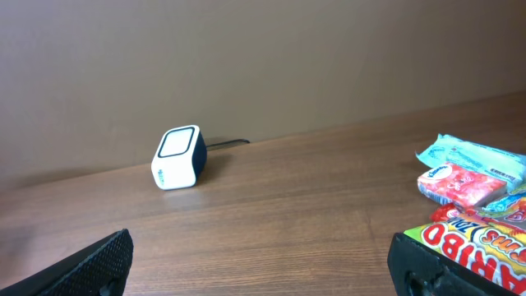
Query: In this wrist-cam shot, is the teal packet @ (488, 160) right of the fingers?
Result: Yep
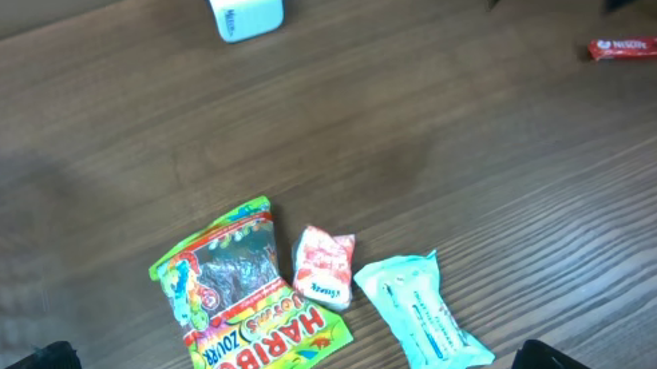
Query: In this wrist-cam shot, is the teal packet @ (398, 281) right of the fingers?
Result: Yep
